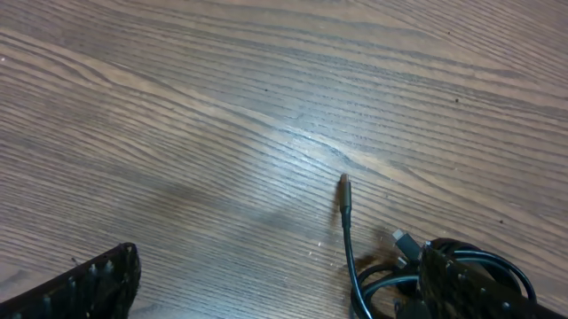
[request] which is deeper the point at 537,41 or the point at 79,54
[reply] The point at 537,41 is the more distant one.
[request] Which has more distance from the camera: the point at 453,39 or the point at 22,53?
[reply] The point at 453,39, it's more distant.
[request] how far away is the point at 366,164 from the camera in this shot
Report lengths in millimeters.
[reply] It's about 242 millimetres away.
[request] What's the range from the camera to the point at 388,113, in millimeters?
[reply] Its depth is about 247 millimetres.
[request] I'd like the distance from the camera to the point at 200,270. Report lengths in millimeters.
[reply] Its depth is about 221 millimetres.
[request] Measure the straight-line distance from the point at 22,53 to the point at 388,113. Report lengths in millimeters.
[reply] approx 286 millimetres
